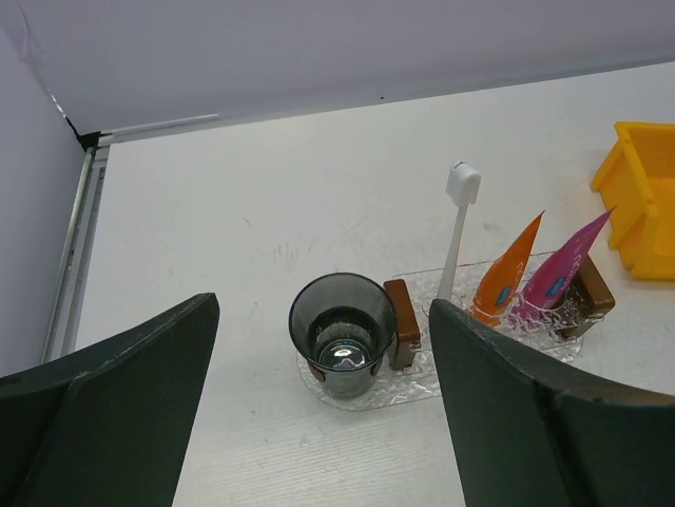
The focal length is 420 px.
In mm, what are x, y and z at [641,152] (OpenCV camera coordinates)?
(371, -128, 496)

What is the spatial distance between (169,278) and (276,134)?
262mm

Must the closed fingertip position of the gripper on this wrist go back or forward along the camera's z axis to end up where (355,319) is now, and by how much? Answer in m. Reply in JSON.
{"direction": "forward", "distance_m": 0.222}

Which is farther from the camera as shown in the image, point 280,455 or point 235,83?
point 235,83

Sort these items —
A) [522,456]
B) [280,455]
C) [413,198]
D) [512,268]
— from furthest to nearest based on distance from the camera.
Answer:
1. [413,198]
2. [280,455]
3. [512,268]
4. [522,456]

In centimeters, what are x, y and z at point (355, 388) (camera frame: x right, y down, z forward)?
(1.8, 11.3, 36.0)

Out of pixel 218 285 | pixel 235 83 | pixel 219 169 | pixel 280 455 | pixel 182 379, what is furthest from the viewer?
pixel 235 83

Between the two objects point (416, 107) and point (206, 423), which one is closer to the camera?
point (206, 423)

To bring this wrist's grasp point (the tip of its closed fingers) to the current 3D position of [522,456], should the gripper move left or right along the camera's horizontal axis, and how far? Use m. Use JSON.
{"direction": "right", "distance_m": 0.039}

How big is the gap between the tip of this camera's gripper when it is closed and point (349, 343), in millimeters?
258

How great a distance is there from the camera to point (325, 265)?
1.563 ft

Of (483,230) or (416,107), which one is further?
(416,107)

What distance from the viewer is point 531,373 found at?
0.260 feet

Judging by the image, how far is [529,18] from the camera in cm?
60.8

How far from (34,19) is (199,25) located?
19.2 cm

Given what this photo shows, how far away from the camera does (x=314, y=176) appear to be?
0.55 meters

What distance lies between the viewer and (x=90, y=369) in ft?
0.26

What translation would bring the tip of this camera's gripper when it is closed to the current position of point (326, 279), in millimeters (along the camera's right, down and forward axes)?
(-2, 0, 185)

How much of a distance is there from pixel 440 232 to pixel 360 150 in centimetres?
17.2

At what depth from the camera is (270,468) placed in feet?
1.19

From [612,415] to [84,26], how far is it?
656 mm

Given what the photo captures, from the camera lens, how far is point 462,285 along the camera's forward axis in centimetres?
45.0

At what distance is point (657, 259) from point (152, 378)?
0.49 metres

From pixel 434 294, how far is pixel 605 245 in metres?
0.22

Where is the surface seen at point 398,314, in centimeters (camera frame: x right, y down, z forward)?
(5.3, 4.7, 35.1)

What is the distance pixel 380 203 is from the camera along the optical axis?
20.67 inches

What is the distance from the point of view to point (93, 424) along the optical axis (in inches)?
2.97
